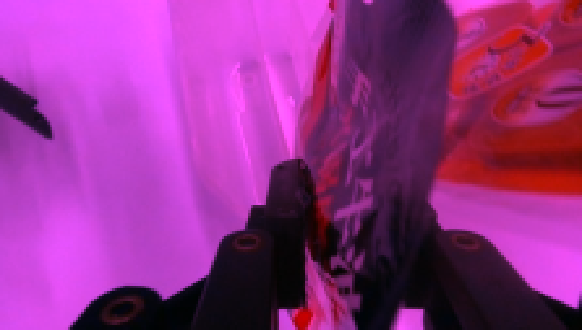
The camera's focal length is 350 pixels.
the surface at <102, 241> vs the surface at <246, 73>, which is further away The surface at <246, 73>.
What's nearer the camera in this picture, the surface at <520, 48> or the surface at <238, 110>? The surface at <520, 48>.
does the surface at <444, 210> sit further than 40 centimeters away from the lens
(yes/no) No.
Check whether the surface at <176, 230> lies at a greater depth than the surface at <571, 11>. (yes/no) Yes.
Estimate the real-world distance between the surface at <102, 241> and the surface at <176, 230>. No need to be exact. 5 centimeters.
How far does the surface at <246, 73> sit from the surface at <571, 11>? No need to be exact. 20 centimeters.
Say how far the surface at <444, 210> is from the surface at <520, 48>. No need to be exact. 11 centimeters.
